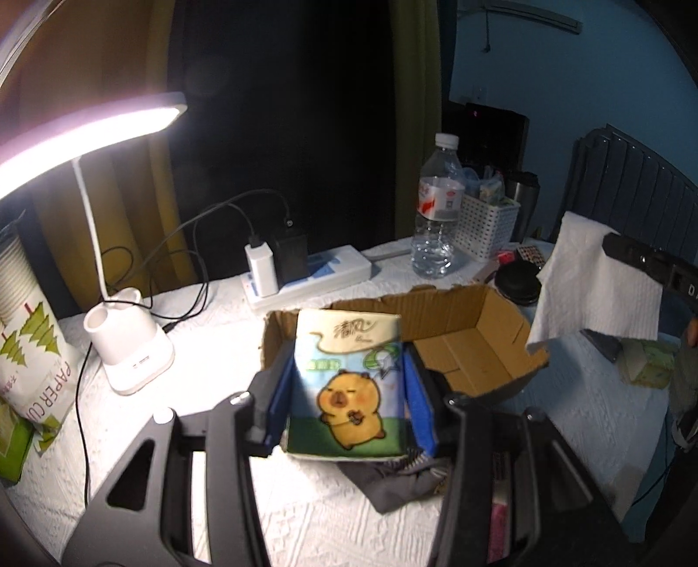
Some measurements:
the tissue pack at (349, 384) / pixel (429, 105) distance: 104.5 cm
camera range to the box at (475, 345): 29.7 cm
the tissue pack at (349, 384) distance from lens: 9.7 cm
pixel (271, 395) distance to camera: 7.8 cm
pixel (507, 206) vs pixel (361, 178) farther: pixel (361, 178)
